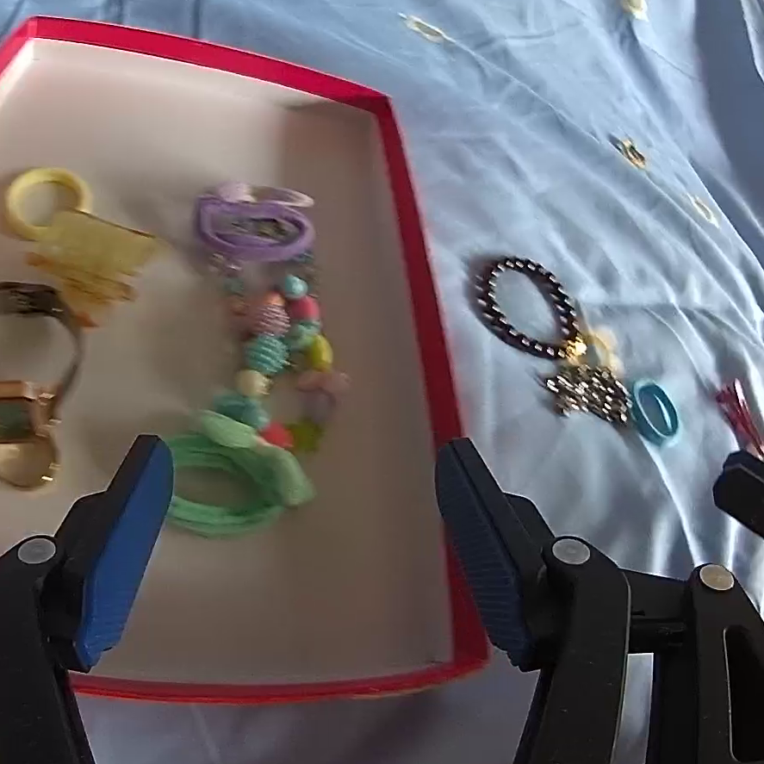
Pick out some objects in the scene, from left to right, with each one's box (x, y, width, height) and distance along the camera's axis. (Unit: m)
yellow ring band: [4, 167, 88, 73]; 0.200 m
green hair tie: [167, 411, 147, 126]; 0.161 m
colorful bead bracelet: [168, 183, 180, 354]; 0.212 m
purple hair tie: [195, 194, 119, 69]; 0.217 m
black beaded bracelet: [476, 256, 110, 104]; 0.251 m

